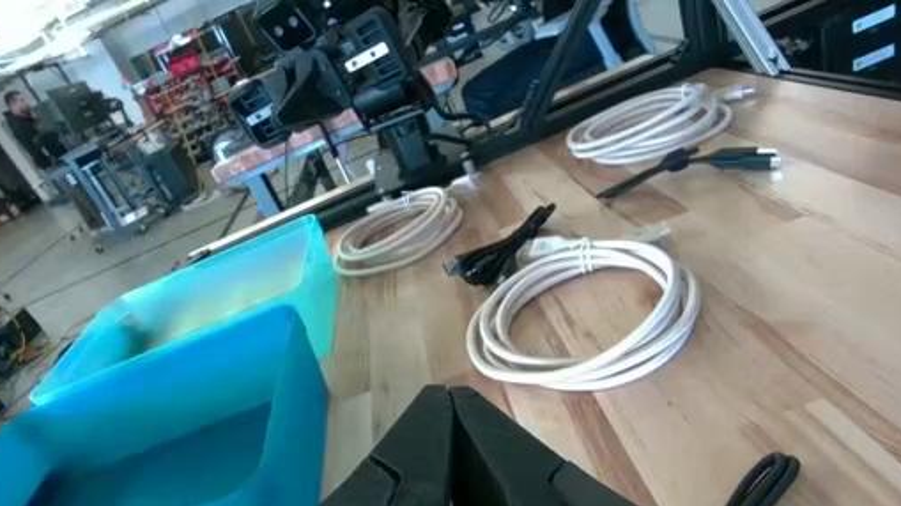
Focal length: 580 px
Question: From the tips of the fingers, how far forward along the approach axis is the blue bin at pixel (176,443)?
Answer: About 0.302 m.

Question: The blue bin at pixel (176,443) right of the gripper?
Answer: No

